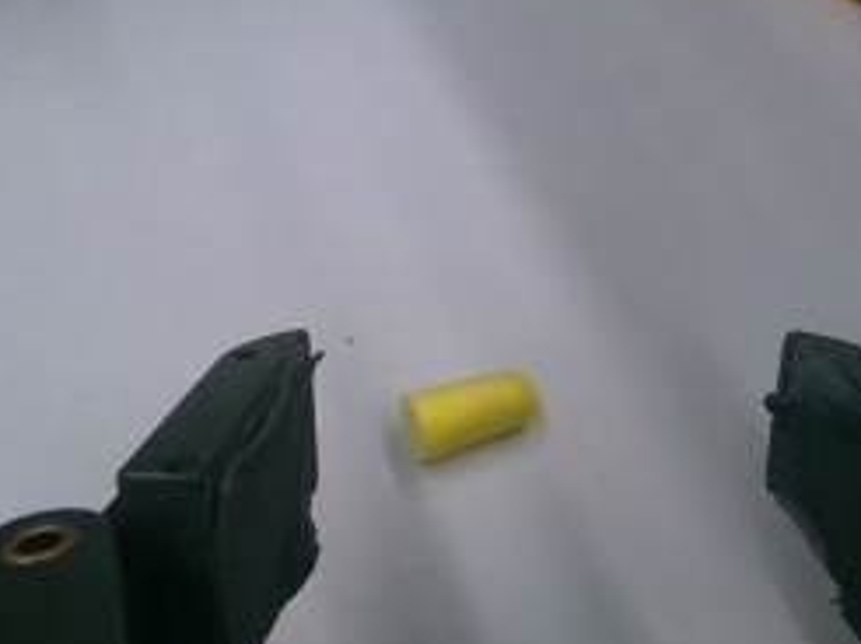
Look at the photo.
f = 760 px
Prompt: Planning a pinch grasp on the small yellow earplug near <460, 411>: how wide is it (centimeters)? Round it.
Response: 1

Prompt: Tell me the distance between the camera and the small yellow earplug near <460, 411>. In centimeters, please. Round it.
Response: 13

